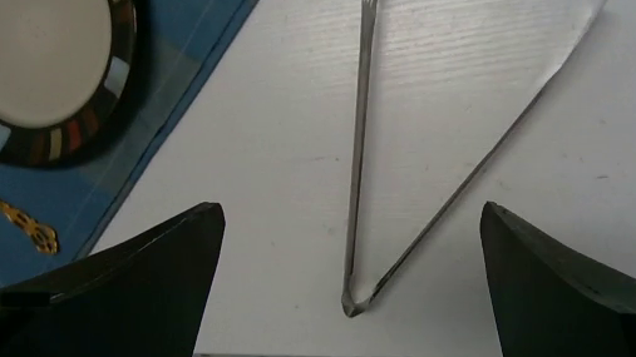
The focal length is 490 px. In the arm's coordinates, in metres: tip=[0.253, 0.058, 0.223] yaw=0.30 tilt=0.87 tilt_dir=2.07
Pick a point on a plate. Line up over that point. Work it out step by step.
Plate: at (52, 8)
Spot straight below the gripper: (428, 171)
Gap right in the image ≈ -0.309 m
Gap up in the image ≈ 0.128 m
Image right, in the arm's axes = (cos(yaw), sin(yaw)) = (cos(0.30), sin(0.30)) = (0.955, 0.296)
Image up, in the arm's axes = (-sin(yaw), cos(yaw)) = (-0.296, 0.955)
Move = gap right × image right + gap up × image up = -0.309 × (0.955, 0.296) + 0.128 × (-0.296, 0.955) = (-0.333, 0.031) m
Goal = tip + move = (0.253, 0.058) + (-0.333, 0.031) = (-0.080, 0.089) m
Length of the move = √((-0.333)² + 0.031²) = 0.334 m
Lined up already (within 0.02 m)? 0.334 ≥ 0.02, so no
